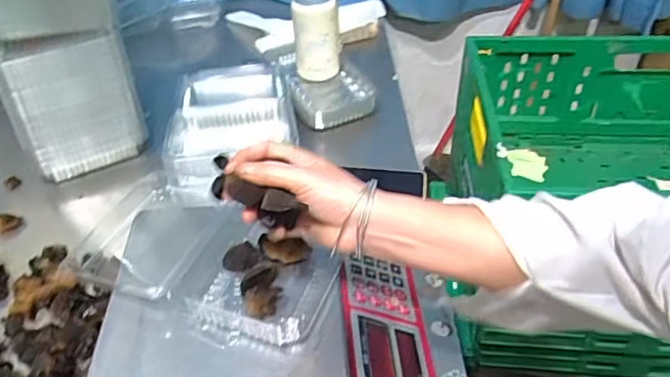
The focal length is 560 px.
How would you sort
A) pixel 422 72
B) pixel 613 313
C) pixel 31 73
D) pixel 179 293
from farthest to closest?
pixel 422 72
pixel 31 73
pixel 179 293
pixel 613 313

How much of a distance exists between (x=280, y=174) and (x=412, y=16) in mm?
1097

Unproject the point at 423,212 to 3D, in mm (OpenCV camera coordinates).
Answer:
(68, 18, 438)

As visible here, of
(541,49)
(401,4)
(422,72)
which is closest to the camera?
(541,49)

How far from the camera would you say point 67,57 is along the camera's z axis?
2.406ft

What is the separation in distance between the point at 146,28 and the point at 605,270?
1147 mm

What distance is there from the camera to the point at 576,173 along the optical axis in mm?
978

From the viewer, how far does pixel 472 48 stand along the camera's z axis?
35.38 inches

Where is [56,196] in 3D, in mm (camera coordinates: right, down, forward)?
(-428, 12, 829)

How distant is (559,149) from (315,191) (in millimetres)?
710

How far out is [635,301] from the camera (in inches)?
15.07

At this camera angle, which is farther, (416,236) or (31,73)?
(31,73)

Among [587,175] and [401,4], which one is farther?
[401,4]

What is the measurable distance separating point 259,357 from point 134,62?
3.373 ft

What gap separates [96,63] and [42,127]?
11.9cm

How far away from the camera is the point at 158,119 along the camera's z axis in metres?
0.969

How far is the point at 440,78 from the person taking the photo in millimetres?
1596

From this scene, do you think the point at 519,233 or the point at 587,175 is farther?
the point at 587,175

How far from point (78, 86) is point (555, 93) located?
0.760 m

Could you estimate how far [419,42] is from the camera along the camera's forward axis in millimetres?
1491

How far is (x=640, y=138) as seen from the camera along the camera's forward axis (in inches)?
39.32

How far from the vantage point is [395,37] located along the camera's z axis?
1.470 m

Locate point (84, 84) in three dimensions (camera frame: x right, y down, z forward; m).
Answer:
(-0.356, -0.147, 0.765)
